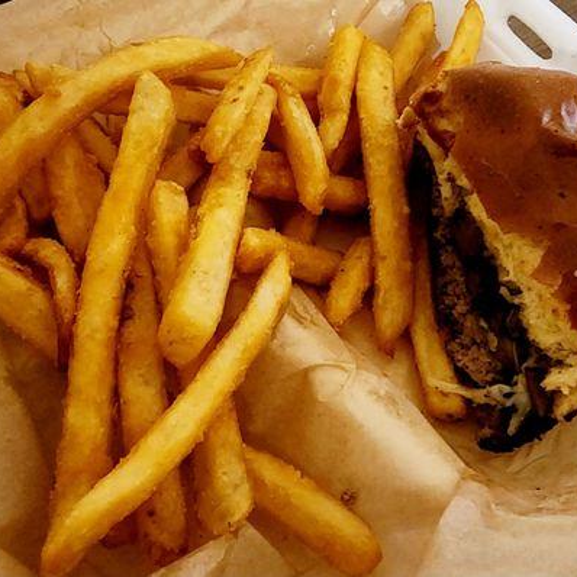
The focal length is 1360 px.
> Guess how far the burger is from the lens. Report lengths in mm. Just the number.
372
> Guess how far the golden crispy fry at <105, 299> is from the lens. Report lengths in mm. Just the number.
336
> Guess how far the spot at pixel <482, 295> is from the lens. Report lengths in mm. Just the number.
397
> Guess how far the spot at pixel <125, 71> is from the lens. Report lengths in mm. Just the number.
367
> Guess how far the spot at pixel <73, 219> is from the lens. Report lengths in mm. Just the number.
365
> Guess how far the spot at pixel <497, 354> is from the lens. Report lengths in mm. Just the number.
393
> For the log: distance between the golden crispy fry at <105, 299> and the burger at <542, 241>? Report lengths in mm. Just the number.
121
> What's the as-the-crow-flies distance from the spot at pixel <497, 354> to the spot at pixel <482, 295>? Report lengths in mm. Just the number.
18
